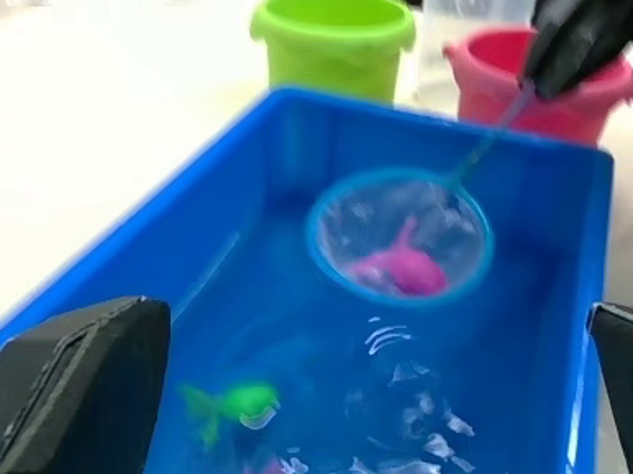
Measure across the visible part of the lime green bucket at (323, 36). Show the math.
True size ≈ 10.9 cm
Opposite edges: (252, 26), (408, 49)
Size in pixels = √((408 − 252)² + (49 − 26)²) = 158 px
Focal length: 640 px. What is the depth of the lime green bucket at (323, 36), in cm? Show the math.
Depth = focal length × true size ÷ size in pixels = 640 × 10.9 ÷ 158 = 44.2 cm
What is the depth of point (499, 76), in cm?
37.3
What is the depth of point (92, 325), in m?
0.077
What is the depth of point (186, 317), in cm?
30.9
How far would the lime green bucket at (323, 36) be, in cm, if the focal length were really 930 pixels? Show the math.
Depth = focal length × true size ÷ size in pixels = 930 × 10.9 ÷ 158 = 64.2 cm
